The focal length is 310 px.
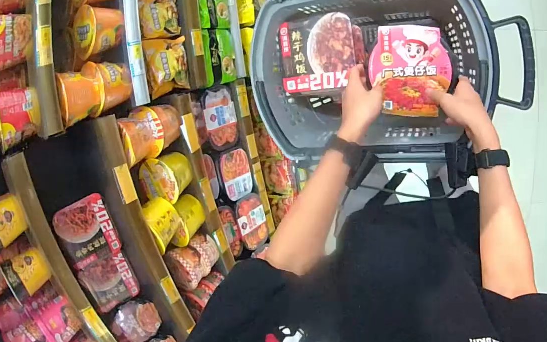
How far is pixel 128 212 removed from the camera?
2.360ft

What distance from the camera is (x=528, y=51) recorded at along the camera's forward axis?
0.368 metres

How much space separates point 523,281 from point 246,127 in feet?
3.358

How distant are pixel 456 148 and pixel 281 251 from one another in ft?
0.952

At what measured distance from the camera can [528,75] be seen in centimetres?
38.2

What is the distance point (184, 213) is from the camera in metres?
0.887

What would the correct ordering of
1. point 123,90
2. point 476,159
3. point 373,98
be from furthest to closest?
point 123,90
point 373,98
point 476,159

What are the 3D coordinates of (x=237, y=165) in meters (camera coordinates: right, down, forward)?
(-0.136, -0.020, 1.160)

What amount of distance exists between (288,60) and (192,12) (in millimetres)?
446

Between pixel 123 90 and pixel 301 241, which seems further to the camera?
pixel 123 90

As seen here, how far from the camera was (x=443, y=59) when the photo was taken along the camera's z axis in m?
0.460

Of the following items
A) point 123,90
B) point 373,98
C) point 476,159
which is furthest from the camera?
point 123,90

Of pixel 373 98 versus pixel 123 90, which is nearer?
pixel 373 98

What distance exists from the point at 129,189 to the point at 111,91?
0.785 ft

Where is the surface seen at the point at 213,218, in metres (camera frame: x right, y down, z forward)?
(-0.200, 0.156, 0.994)

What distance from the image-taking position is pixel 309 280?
326mm

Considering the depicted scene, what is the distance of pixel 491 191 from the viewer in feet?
1.091

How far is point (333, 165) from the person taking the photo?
0.433m

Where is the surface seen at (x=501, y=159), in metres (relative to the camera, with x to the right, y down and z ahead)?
(0.318, -0.015, 0.343)

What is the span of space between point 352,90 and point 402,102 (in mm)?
124

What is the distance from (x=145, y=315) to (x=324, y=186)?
778 mm

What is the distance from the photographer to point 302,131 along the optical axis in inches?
28.80

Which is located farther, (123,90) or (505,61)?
(123,90)
